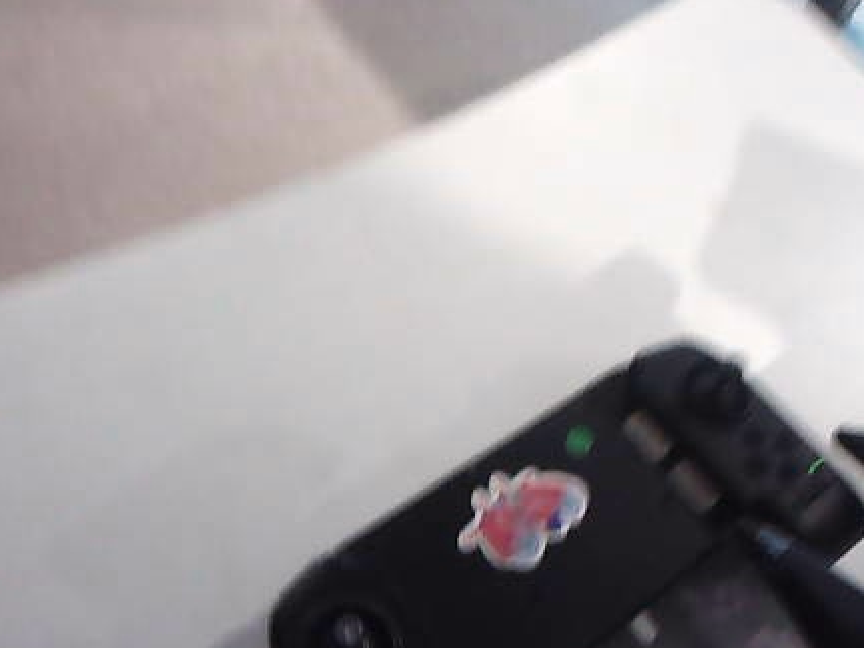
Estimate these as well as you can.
[request] So how far is the small knob at column 355, row 630 from the coloured sticker at column 526, row 514?
[reply] about 75 mm
[request] I'm about to grab the coloured sticker. How wide is it?
[reply] about 36 mm
